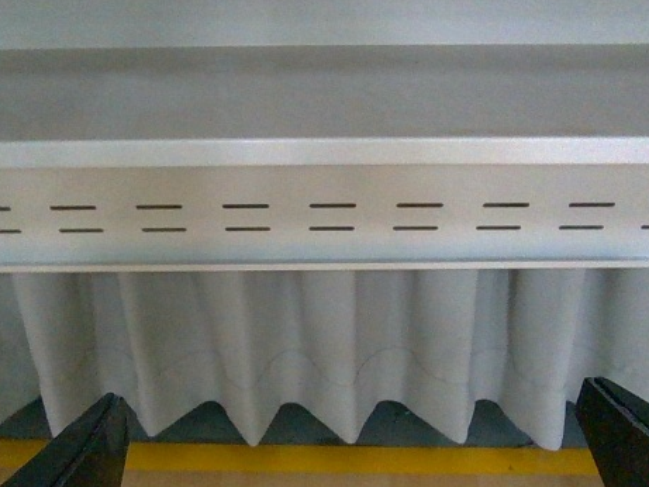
What's the range from the camera to the surface at (487, 315) in centimetres? Tell me briefly.
Answer: 76.3 centimetres.
I'd like to know the distance between the surface at (487, 315) and the surface at (389, 351). [centimetres] Answer in a sentence.
Answer: The distance is about 14.2 centimetres.
Judge whether the surface at (317, 370) lies more than 100 centimetres away from the camera. (yes/no)
Answer: no
Report the depth value at the surface at (389, 351). [centimetres] Tell me briefly.
Answer: 79.6 centimetres or so.
The surface at (194, 323) closer than the surface at (45, 467)? (yes/no)
Answer: no
Depth to the surface at (501, 446), please. [centimetres] Tell me briefly.
Answer: Close to 84.5 centimetres.
If I'm looking through this camera, how far away is the surface at (314, 315) in centimetres? Answer in a sentence.
Answer: I'd estimate 72.4 centimetres.
How far is the surface at (501, 446) from the surface at (317, 370) in centimetres? Tell me briefly.
Answer: About 31.3 centimetres.
